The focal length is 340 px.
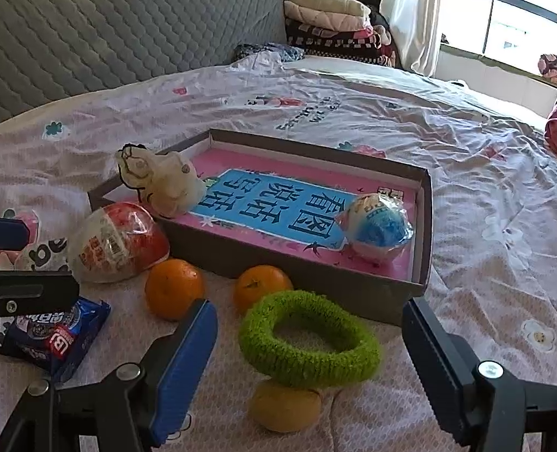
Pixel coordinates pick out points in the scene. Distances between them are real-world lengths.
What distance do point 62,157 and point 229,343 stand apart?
0.40m

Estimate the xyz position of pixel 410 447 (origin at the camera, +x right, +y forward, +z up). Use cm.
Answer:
(6.4, 13.4, -11.4)

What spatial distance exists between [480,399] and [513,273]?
0.838 ft

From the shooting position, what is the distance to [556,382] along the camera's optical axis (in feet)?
0.51

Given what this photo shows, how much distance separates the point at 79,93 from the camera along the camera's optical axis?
0.73 metres

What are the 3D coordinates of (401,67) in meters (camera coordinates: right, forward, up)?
(0.915, 2.223, 1.210)

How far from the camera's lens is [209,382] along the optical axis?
0.555 feet

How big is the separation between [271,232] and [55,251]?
0.19 m

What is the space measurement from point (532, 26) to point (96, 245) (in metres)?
3.81

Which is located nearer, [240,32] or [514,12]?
[240,32]

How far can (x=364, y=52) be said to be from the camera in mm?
1727

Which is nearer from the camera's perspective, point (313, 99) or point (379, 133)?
point (379, 133)

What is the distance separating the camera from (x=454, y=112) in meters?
0.76

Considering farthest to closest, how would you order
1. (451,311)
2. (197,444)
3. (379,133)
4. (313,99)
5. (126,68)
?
(126,68) → (313,99) → (379,133) → (451,311) → (197,444)

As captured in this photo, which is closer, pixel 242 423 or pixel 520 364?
pixel 242 423

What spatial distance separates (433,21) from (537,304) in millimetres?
2606

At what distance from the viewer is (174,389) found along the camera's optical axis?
7.8cm

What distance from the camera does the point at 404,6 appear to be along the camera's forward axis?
2042 mm

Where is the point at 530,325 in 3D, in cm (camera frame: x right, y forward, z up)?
(20.0, 20.4, -8.3)

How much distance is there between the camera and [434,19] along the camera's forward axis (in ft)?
6.58

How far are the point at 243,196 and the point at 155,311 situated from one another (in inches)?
6.96

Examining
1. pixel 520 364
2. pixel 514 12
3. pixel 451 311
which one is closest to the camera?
pixel 520 364

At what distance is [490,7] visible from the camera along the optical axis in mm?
2272
